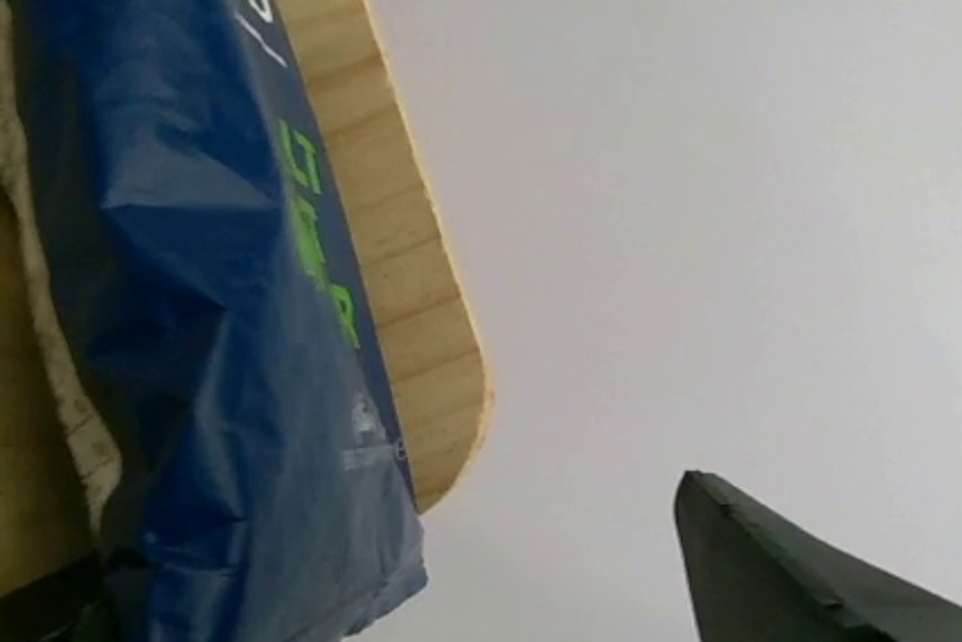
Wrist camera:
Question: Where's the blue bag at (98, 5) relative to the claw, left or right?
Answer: Left

